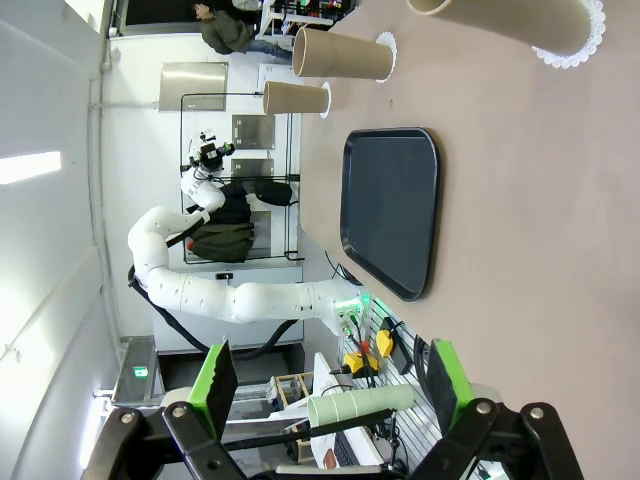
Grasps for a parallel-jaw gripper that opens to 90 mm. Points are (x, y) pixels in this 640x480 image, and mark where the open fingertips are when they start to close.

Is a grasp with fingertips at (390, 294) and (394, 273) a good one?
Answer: Yes

